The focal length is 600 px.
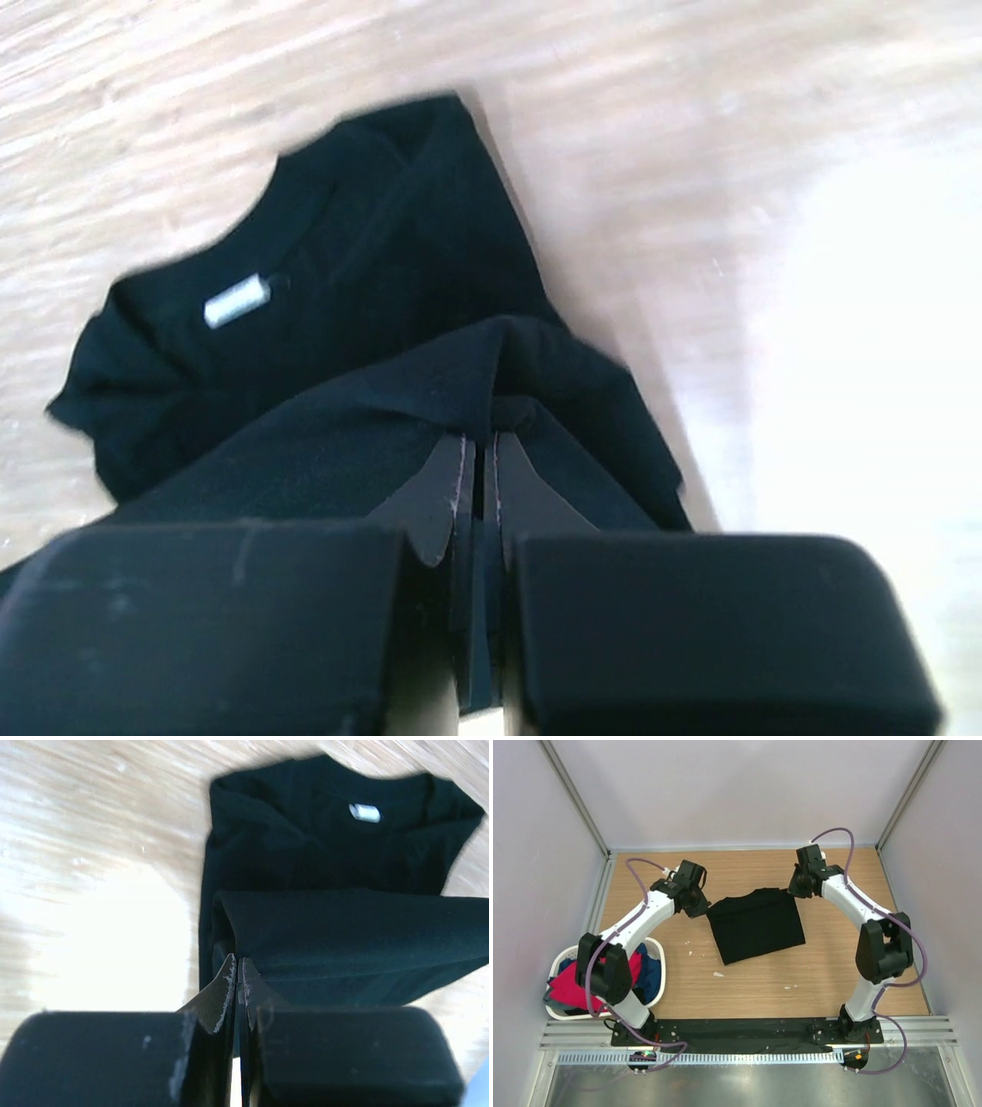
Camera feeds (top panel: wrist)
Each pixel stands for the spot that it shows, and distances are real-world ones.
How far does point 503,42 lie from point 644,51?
0.174 ft

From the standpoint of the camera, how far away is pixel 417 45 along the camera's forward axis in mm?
237

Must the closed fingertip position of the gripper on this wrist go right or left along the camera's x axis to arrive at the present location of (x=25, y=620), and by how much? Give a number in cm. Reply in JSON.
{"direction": "left", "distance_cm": 2.2}

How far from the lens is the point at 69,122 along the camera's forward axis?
0.966 ft

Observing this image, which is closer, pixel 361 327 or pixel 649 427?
pixel 649 427

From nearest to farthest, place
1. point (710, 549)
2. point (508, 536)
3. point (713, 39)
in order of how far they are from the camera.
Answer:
point (710, 549) < point (508, 536) < point (713, 39)

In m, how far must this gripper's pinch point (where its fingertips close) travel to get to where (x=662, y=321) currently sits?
0.119

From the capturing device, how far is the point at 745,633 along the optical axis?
0.031 meters

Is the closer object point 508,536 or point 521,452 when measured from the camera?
point 508,536

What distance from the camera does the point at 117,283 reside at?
0.309m

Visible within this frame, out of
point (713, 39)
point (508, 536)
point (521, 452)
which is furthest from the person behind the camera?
point (713, 39)

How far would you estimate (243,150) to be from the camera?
0.271 m

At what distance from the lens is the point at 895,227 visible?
207 millimetres

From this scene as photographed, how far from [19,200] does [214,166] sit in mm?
130

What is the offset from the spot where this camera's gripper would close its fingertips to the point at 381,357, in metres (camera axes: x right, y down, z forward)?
(-0.047, -0.023, 0.121)

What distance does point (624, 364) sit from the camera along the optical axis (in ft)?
0.812

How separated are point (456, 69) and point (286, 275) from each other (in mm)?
118

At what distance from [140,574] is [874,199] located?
0.792 ft

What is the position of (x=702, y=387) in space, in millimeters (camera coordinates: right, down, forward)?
(84, 8, 241)

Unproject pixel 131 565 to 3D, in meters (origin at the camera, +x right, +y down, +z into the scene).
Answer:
(-0.020, 0.011, 0.033)

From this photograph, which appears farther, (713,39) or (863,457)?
(863,457)

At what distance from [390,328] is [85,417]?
0.197m

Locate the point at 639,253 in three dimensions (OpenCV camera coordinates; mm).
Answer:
(57, -44, 234)

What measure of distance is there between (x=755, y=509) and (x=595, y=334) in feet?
0.325

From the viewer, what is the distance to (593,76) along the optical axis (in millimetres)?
222

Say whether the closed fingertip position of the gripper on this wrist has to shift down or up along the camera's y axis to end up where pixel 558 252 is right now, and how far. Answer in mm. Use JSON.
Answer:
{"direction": "up", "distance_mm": 64}

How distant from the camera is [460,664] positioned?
7.1 cm
